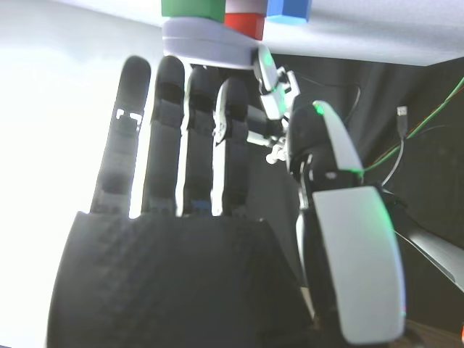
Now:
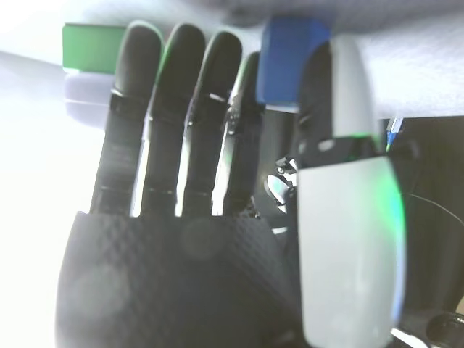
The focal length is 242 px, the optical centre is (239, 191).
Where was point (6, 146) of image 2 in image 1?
[114, 89]
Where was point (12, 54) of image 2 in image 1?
[118, 17]
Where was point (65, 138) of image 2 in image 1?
[153, 86]
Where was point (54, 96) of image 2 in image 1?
[146, 51]
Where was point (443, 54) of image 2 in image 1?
out of view
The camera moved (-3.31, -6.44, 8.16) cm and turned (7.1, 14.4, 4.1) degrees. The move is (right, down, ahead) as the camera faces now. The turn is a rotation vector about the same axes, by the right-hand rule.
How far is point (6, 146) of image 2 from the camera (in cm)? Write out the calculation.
Match in image 1: (114, 89)
Lens distortion: too large to triangulate
Depth ~ 38.2 cm
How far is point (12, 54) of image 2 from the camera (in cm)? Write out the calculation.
Match in image 1: (118, 17)
Lens distortion: too large to triangulate
Depth ~ 36.2 cm
